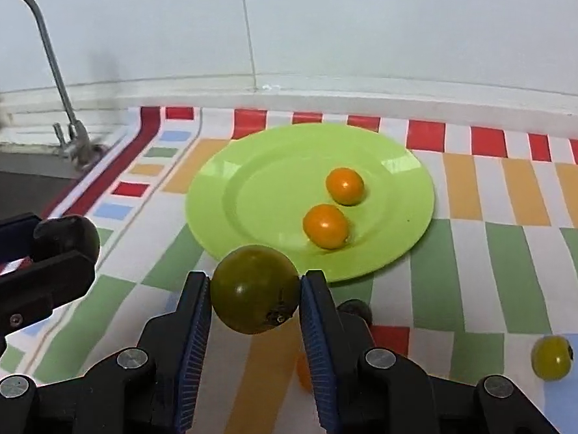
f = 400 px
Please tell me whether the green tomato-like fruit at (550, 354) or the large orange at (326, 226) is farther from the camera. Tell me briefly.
The large orange is deeper.
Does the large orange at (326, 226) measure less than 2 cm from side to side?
no
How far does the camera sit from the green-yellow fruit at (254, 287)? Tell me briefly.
11.0 cm.
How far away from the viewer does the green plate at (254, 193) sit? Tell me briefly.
Depth: 37.1 cm.
